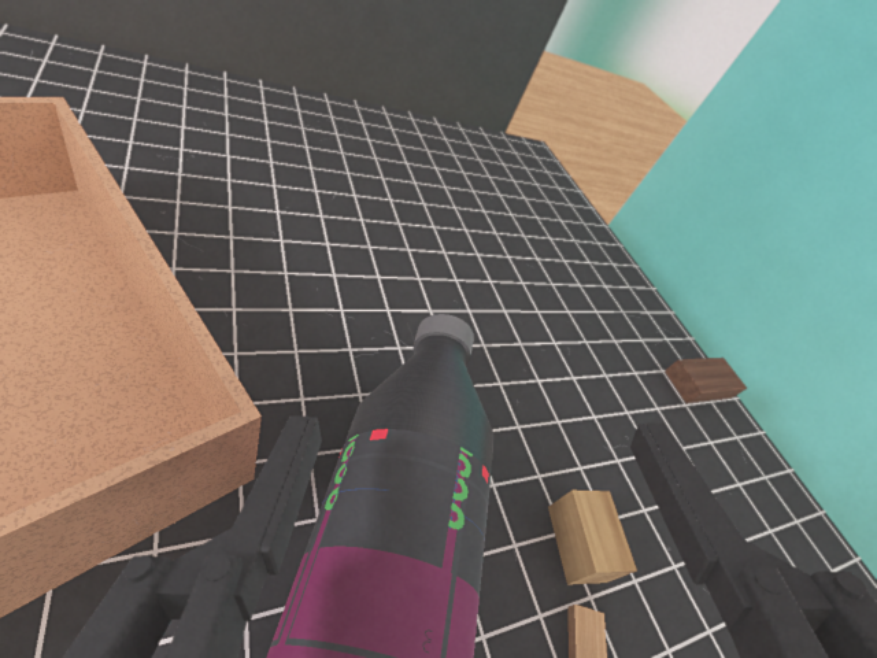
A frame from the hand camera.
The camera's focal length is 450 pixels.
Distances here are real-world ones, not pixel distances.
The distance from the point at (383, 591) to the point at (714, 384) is 29 cm.
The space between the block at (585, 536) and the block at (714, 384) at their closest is 14 cm.
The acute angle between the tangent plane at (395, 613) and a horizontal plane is 6 deg.
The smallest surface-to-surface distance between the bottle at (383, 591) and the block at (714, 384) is 18 cm.
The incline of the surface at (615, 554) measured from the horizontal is 0 deg.
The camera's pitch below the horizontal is 45 deg.
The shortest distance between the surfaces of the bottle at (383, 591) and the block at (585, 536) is 5 cm.
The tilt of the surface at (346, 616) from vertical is 61 deg.
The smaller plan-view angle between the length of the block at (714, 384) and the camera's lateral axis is 17 deg.
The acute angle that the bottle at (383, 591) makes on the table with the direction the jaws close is 81 deg.
